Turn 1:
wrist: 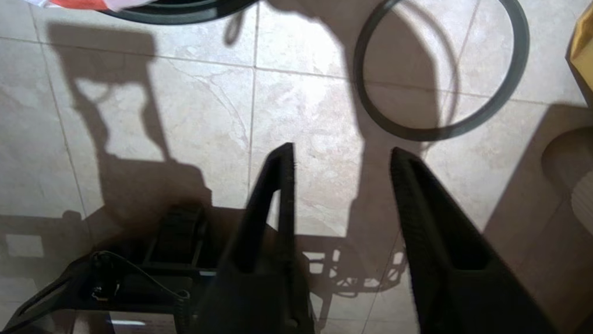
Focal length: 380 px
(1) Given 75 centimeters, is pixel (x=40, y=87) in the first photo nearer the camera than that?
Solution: Yes
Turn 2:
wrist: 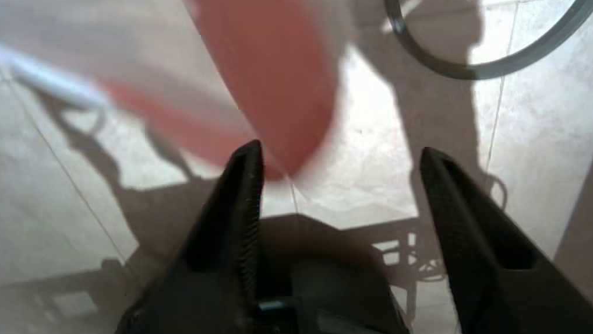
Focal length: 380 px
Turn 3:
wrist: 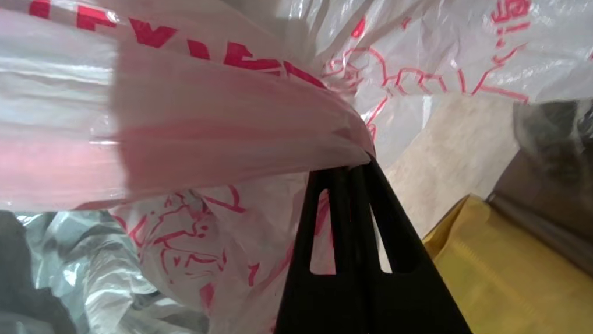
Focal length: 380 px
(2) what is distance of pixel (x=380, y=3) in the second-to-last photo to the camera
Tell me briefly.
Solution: Estimated at 41.8 centimeters.
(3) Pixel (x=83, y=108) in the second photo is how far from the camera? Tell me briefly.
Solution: 48.2 centimeters from the camera.
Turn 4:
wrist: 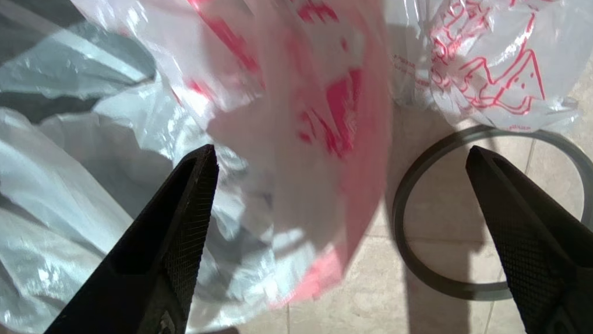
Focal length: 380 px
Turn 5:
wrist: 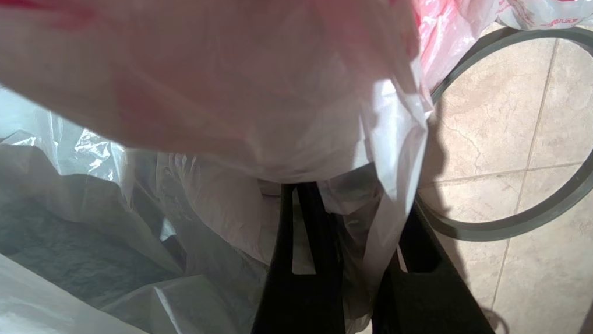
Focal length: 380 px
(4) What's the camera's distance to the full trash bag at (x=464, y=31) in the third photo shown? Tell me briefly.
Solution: 21.9 centimeters from the camera.
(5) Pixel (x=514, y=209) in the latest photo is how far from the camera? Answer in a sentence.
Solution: It's about 45.0 centimeters away.
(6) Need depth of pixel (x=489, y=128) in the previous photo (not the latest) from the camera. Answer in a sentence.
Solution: It's roughly 42.5 centimeters from the lens.
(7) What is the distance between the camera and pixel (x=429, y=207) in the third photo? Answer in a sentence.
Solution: I'd estimate 52.9 centimeters.
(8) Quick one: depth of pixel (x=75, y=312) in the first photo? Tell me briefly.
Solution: About 49.4 centimeters.
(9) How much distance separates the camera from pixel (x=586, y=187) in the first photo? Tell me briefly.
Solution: Close to 53.1 centimeters.
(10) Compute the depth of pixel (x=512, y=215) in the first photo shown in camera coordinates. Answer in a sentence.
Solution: The camera is 71.7 centimeters from pixel (x=512, y=215) in the first photo shown.
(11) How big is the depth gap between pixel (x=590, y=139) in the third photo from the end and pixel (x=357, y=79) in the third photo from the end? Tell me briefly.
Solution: Something like 19.8 centimeters.
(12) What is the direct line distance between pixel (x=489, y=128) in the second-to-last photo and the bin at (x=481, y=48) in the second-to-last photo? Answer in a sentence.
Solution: I get 15.3 centimeters.
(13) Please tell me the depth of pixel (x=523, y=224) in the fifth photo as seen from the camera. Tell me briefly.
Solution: Around 45.7 centimeters.
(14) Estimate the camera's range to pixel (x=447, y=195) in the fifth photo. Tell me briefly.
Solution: Depth: 42.7 centimeters.
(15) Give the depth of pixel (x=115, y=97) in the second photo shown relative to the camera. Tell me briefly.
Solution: Around 47.4 centimeters.
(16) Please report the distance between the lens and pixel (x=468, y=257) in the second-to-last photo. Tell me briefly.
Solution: Depth: 50.0 centimeters.
